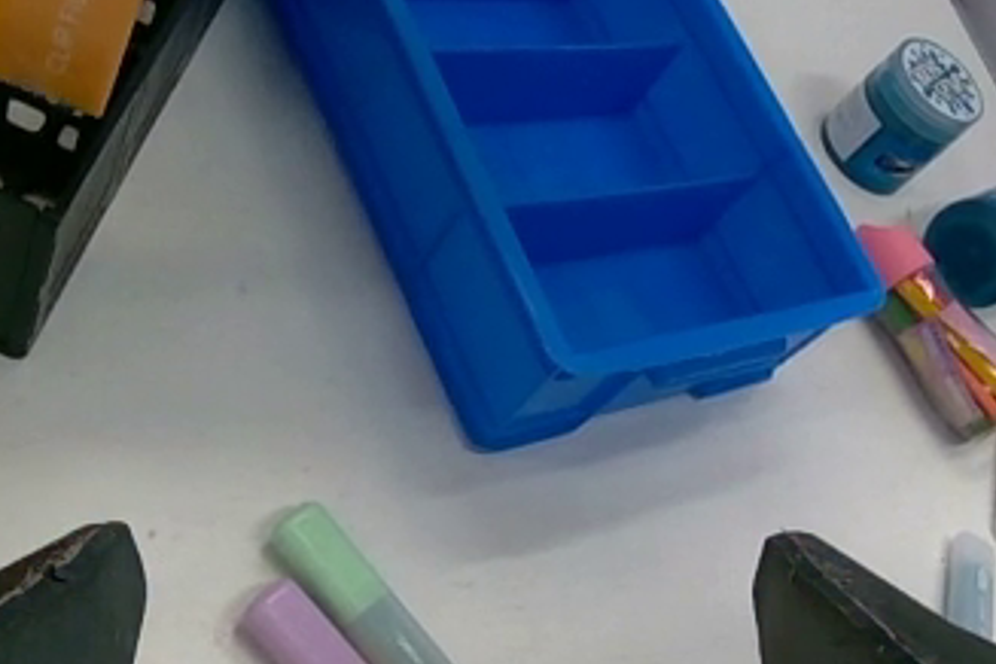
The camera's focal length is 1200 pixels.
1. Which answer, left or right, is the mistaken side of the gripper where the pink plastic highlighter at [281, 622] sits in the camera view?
right
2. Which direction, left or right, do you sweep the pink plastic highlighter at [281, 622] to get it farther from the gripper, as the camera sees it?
left
